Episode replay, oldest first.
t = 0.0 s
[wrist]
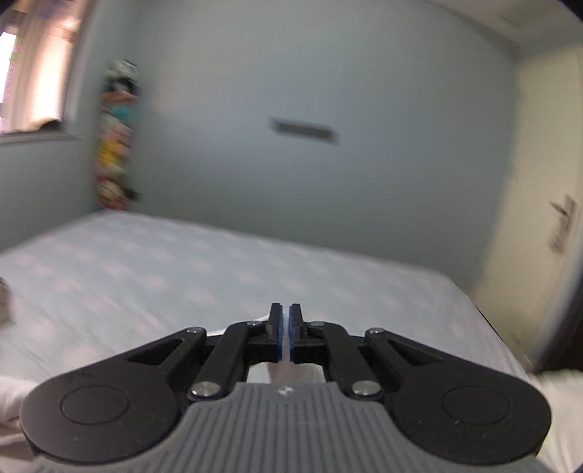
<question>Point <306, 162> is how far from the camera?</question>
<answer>1.783 m</answer>
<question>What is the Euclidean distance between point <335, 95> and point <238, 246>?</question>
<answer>1.264 m</answer>
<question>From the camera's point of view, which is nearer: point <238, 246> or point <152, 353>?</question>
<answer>Point <152, 353></answer>
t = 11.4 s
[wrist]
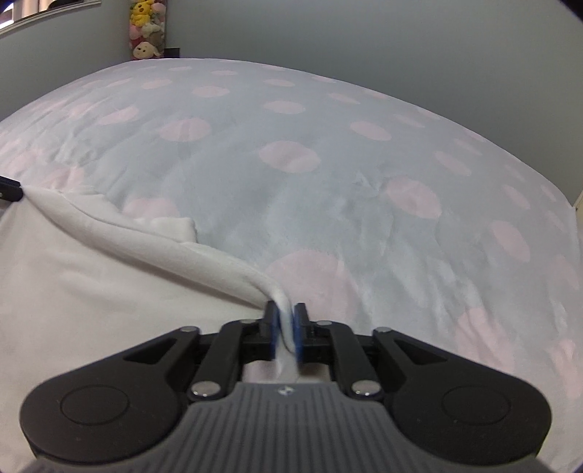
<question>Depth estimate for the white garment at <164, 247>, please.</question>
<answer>0.147 m</answer>
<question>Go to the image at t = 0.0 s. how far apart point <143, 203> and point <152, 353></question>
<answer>2.345 m</answer>
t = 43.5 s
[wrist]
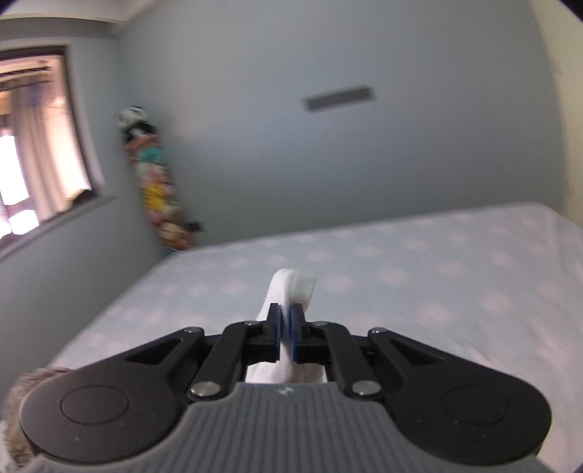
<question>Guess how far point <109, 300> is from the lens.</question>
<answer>1.630 m</answer>
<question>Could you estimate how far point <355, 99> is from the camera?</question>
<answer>1.452 m</answer>
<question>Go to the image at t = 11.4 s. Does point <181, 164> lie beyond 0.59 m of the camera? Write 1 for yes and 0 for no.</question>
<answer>0</answer>
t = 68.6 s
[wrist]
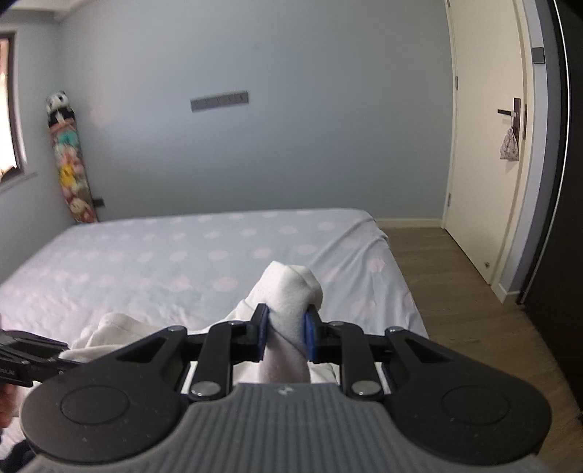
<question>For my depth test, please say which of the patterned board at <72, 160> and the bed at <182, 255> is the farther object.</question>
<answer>The patterned board</answer>
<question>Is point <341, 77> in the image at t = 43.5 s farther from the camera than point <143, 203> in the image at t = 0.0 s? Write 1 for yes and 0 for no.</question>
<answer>0</answer>
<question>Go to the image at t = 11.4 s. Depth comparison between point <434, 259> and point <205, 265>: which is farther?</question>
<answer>Point <434, 259></answer>
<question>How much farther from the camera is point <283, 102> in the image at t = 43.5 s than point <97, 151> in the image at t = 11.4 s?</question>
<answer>1.324 m</answer>
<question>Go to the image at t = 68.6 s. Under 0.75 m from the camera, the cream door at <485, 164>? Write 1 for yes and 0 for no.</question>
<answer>0</answer>
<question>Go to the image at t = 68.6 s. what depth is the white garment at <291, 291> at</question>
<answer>0.126 m</answer>
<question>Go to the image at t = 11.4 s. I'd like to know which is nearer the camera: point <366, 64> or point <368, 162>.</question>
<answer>Point <368, 162></answer>
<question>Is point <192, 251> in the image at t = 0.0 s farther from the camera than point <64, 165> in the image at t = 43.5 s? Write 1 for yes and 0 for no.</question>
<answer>0</answer>
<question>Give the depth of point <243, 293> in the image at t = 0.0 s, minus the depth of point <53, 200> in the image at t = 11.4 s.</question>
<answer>0.596 m</answer>
